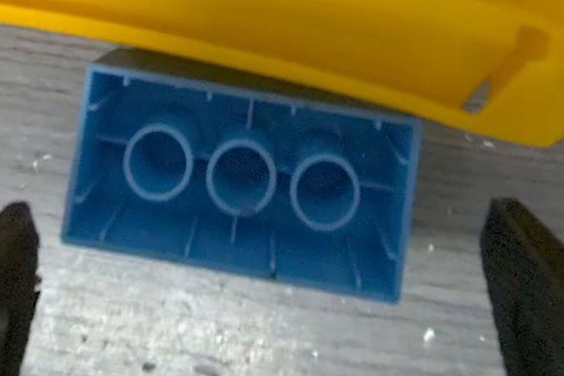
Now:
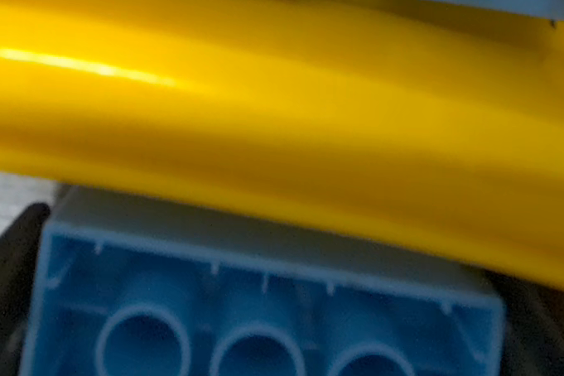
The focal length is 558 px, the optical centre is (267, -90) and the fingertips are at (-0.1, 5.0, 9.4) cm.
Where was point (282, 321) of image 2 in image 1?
[259, 139]
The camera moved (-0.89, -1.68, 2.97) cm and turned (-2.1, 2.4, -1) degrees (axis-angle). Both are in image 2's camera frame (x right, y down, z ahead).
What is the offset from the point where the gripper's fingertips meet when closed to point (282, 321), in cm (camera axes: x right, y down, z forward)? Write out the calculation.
Same point in image 1: (259, 139)
Lens distortion: small
Without the rotation = (259, 139) rotated by (2.1, -2.4, 1) degrees = (232, 115)
Shift in y = 115 − 321 = -206 px
Pixels from centre = 115 − (-90) = 205 px
Depth = (focal length × move down − pixels from centre × move ahead) / shift = (558 × (-1.68) − 205 × 2.97) / (-206) = (-937.44 − 608.85) / (-206) = -1546.29 / (-206) = 7.5 cm
Right of the camera ≈ 0.2 cm
Down from the camera ≈ 5.2 cm
From the fingertips = (right, down, depth) − fingertips = (0.2, 5.2, 7.5) − (-0.1, 5.0, 9.4) = (0.3, 0.2, -1.9) cm
Would the fingertips close on that exact spot? yes
